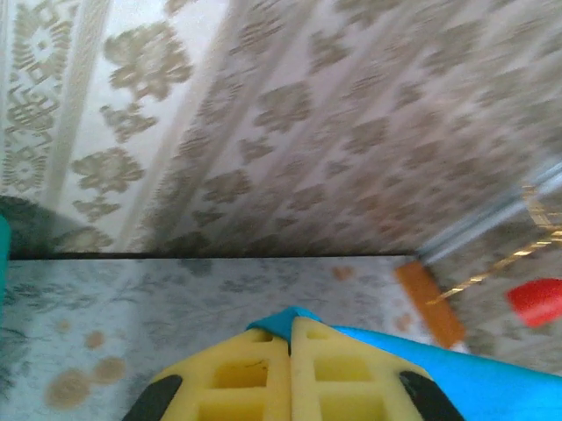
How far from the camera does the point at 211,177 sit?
0.41 m

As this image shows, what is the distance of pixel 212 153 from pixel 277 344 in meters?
0.33

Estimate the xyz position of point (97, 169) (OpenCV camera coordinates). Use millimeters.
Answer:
(-190, -42, 345)

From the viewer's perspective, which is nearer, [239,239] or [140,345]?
[140,345]

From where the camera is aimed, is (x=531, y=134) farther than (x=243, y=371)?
Yes

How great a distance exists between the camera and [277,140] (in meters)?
0.40

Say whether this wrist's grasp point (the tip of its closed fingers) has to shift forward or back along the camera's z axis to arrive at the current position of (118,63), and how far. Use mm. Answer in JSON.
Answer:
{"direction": "forward", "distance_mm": 170}

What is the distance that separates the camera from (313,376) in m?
0.06

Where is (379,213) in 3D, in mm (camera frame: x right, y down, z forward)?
(187, 5, 670)

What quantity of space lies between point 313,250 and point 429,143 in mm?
312

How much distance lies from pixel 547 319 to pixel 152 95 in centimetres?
78.4

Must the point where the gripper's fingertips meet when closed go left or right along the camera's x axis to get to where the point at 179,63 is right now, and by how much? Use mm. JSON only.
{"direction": "left", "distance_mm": 88}

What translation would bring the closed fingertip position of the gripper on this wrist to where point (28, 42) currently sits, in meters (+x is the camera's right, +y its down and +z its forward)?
(-0.177, -0.150, 0.139)

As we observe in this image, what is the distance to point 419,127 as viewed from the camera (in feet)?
1.55

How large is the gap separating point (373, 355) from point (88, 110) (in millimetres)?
309

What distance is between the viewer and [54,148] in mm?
308

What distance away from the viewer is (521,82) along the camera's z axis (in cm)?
46.0

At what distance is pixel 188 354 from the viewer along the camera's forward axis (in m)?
0.45

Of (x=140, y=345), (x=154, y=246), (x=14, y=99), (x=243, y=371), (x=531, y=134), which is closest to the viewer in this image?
(x=243, y=371)

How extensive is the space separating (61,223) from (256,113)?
0.26 m

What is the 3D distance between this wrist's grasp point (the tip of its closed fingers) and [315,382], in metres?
0.03

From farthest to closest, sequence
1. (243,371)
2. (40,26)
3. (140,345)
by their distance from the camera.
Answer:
(140,345), (40,26), (243,371)

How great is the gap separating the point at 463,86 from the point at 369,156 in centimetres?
14.5

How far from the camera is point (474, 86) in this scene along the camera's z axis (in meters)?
0.43

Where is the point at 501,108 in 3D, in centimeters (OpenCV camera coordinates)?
(32.0, -15.1, 49.8)

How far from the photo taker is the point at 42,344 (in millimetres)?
365

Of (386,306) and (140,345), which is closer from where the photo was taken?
(140,345)
